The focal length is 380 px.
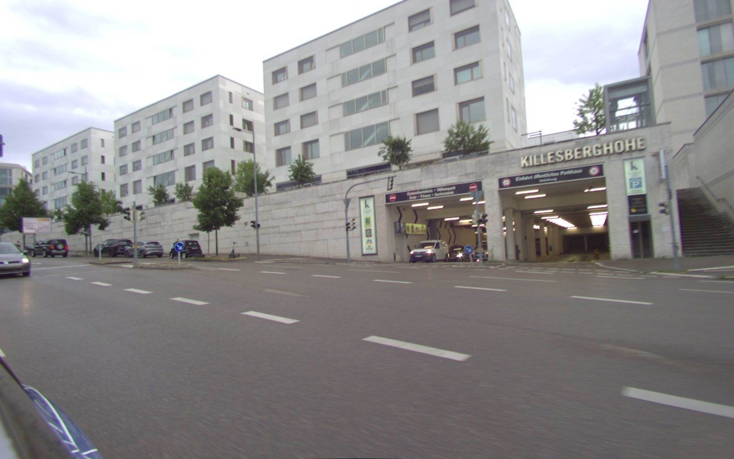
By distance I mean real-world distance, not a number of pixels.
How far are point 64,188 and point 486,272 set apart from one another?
82.3 meters

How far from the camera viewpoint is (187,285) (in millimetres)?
11363

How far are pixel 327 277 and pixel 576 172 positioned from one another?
1746cm

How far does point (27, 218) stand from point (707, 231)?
242ft

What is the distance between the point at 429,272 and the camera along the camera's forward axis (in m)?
15.4

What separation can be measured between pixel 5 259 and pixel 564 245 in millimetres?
75370

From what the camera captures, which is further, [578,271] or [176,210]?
[176,210]

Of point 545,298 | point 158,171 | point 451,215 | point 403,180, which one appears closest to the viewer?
point 545,298

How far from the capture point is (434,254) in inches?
1127

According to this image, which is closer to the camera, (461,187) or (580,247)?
(461,187)

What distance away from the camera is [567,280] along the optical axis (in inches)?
473

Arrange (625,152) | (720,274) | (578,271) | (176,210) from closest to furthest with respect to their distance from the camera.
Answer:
(720,274)
(578,271)
(625,152)
(176,210)

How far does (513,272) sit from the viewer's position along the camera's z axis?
49.8 ft

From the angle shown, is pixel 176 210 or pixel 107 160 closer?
pixel 176 210

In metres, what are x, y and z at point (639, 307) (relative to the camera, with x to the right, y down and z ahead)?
(5.00, 1.38, 6.86)

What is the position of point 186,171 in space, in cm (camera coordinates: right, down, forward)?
(-2364, -742, 5154)

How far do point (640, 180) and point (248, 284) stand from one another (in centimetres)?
2160

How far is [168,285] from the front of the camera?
1170 centimetres

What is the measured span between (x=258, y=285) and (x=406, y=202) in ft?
65.5

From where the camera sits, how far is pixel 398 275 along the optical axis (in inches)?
550

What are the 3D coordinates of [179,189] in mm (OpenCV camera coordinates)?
(-21351, -4441, 44785)

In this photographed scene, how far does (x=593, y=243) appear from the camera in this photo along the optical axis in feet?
244

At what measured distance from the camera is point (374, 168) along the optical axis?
1407 inches
